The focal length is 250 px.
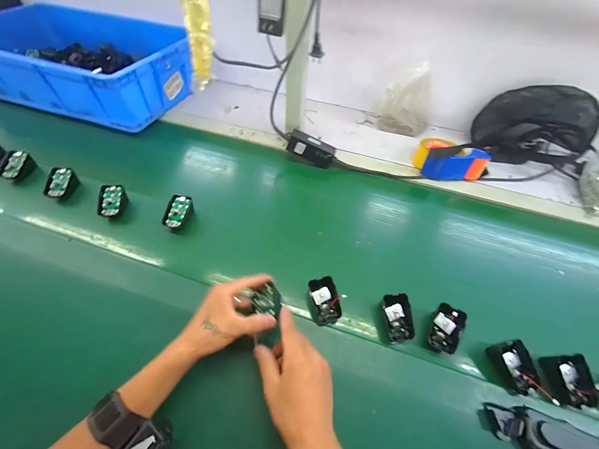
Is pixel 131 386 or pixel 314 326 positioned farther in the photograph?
pixel 314 326

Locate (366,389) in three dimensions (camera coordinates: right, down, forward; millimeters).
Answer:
(96, 234, 361)

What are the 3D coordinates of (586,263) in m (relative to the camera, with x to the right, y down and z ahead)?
(0.587, 0.079, 0.520)

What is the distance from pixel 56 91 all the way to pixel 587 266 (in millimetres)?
1288

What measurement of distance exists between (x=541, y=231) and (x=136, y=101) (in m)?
1.021

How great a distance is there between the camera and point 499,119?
67.3 cm

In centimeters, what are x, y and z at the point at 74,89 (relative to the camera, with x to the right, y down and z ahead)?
(-56.7, -34.1, 64.0)

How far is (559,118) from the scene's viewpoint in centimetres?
59.9

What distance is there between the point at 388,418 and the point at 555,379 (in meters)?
0.258

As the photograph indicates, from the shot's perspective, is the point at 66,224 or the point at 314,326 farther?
the point at 66,224

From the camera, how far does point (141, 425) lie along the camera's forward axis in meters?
0.282

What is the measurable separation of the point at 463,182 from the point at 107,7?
64.69 inches

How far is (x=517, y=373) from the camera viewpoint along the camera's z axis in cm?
37.4

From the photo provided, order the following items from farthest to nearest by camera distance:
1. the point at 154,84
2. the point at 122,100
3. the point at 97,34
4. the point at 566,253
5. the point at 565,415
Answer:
1. the point at 97,34
2. the point at 154,84
3. the point at 122,100
4. the point at 566,253
5. the point at 565,415

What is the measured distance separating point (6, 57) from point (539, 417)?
131.7 cm

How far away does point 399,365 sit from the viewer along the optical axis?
380mm

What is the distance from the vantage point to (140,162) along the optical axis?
2.311 feet

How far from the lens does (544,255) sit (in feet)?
1.716

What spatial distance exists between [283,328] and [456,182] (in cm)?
56.0

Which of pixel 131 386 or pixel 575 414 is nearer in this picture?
pixel 131 386

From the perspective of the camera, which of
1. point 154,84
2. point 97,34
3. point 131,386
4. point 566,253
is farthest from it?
point 97,34

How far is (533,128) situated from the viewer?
26.56 inches

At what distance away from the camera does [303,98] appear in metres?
0.580
